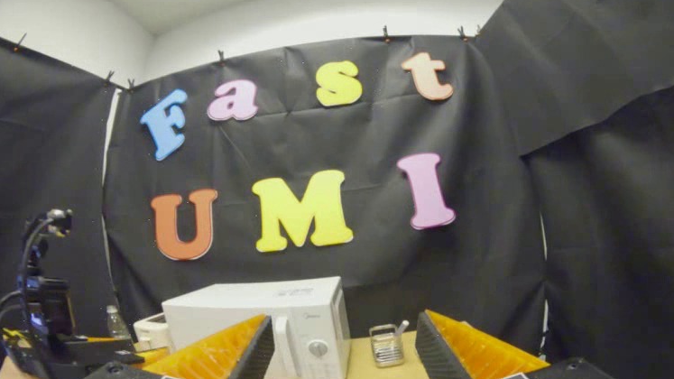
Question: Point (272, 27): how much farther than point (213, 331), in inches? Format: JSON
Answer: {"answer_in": 38.4}

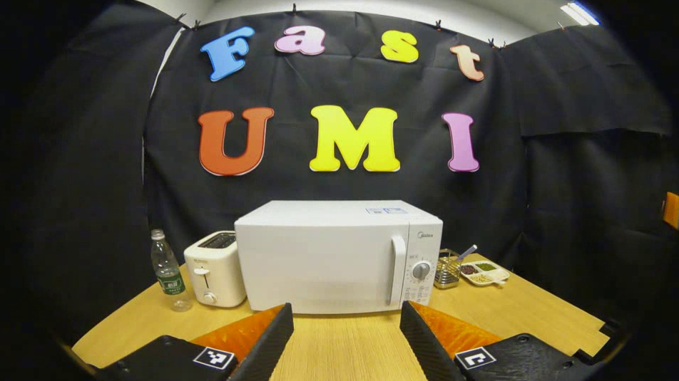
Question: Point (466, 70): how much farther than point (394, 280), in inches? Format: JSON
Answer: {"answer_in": 18.3}

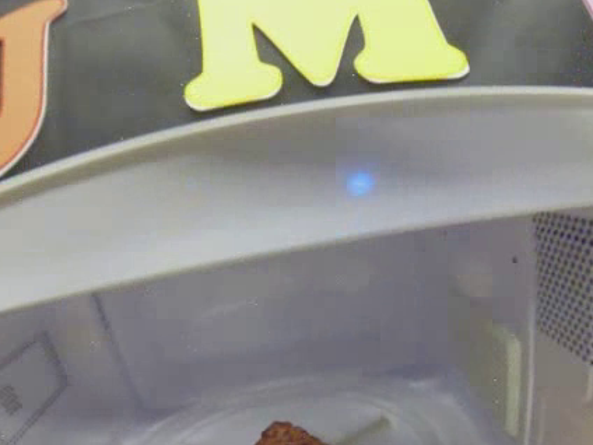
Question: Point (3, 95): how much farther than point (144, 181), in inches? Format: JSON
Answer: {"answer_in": 14.8}

